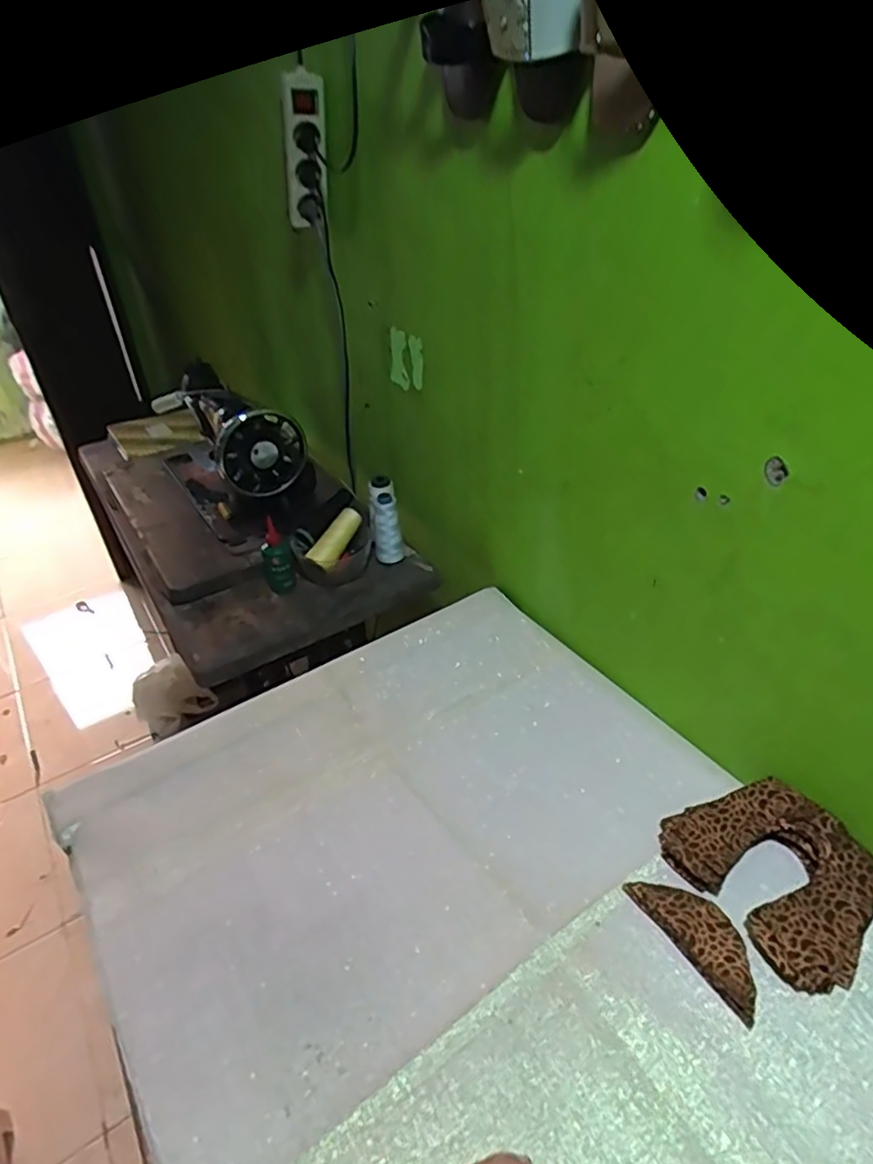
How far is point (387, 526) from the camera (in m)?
1.012
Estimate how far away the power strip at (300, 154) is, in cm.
85.7
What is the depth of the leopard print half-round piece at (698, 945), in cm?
55.6
